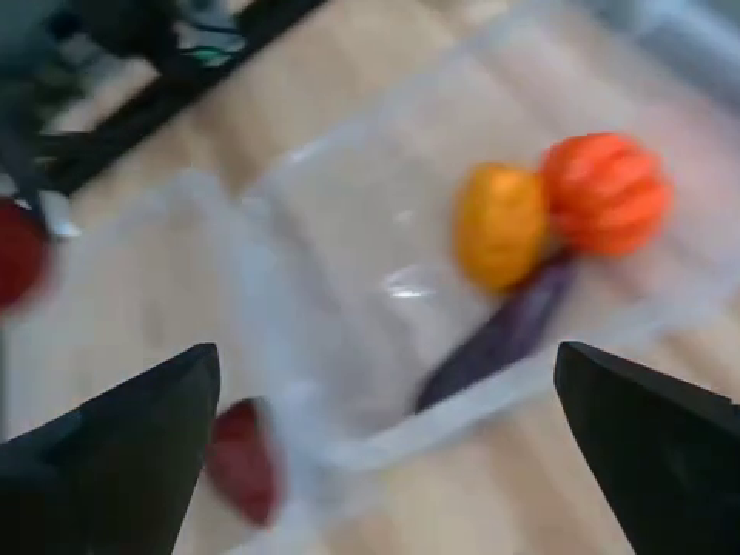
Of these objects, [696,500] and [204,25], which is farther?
[204,25]

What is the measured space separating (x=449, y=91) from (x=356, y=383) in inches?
11.06

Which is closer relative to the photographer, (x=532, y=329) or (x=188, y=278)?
(x=532, y=329)

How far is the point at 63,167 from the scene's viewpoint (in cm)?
64.6

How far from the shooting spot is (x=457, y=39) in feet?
1.623

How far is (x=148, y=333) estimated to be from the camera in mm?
497

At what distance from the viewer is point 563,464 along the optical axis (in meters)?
0.318

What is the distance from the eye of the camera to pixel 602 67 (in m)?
0.418

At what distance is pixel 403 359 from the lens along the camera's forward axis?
1.262 feet

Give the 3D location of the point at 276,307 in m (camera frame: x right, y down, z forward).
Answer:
(-0.049, 0.016, 0.263)

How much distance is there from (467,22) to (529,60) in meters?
0.088

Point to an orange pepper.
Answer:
(603,190)

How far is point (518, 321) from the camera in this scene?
0.332 metres

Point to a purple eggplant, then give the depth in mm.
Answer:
(494, 350), 327 mm

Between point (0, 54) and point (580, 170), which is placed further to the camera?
point (580, 170)

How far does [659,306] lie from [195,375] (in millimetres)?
327

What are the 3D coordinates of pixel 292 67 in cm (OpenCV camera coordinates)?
(-9.0, -24.3, 57.7)

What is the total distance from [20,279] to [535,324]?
29.5cm

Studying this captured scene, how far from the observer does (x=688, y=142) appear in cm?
36.6
